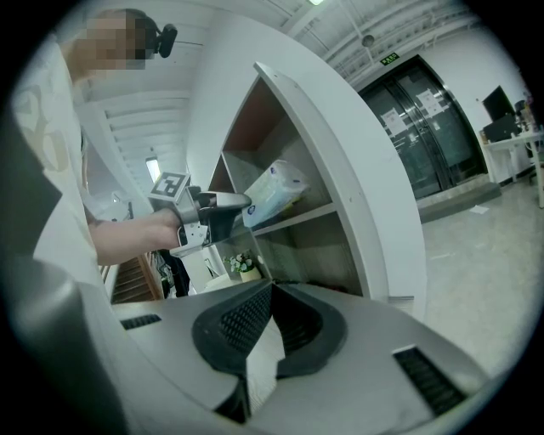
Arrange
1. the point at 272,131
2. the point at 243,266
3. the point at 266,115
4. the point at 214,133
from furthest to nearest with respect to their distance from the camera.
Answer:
the point at 214,133 > the point at 243,266 > the point at 272,131 > the point at 266,115

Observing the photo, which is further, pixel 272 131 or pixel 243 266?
pixel 243 266

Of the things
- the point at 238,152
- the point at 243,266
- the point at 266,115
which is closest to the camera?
the point at 266,115

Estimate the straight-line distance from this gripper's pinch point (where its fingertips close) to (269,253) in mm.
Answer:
264

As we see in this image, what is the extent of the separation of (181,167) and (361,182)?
2883 mm

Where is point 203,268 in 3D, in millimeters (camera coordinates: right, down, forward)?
(-931, 720, 1531)

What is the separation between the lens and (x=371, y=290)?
14.4 cm

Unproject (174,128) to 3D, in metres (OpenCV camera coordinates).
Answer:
(-1.502, -1.329, 1.453)

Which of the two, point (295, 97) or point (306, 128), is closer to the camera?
point (306, 128)

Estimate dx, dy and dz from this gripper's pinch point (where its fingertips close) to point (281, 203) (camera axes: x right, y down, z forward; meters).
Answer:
(0.022, -0.074, 0.115)

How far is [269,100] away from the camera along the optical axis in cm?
23.8

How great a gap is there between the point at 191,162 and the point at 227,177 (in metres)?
1.337

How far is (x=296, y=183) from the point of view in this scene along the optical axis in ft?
0.713

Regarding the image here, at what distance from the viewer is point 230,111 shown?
0.511 m

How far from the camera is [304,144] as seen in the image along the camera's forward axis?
297mm

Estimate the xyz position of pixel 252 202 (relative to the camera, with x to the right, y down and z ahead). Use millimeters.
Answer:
(-43, -27, 270)

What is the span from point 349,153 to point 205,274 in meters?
1.922

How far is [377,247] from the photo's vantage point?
20.4 centimetres

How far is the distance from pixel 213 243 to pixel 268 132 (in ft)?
1.153

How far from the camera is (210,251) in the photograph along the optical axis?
2058mm

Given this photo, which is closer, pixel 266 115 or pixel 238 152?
pixel 266 115

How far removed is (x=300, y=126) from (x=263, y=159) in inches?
11.08

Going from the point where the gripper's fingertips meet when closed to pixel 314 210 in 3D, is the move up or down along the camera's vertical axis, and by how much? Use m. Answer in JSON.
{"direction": "up", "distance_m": 0.061}

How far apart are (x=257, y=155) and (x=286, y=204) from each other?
0.292m

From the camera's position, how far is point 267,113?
278 millimetres

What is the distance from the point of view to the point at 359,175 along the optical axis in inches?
8.90

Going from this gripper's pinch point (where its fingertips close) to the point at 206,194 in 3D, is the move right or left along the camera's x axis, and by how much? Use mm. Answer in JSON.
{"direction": "left", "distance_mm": 115}
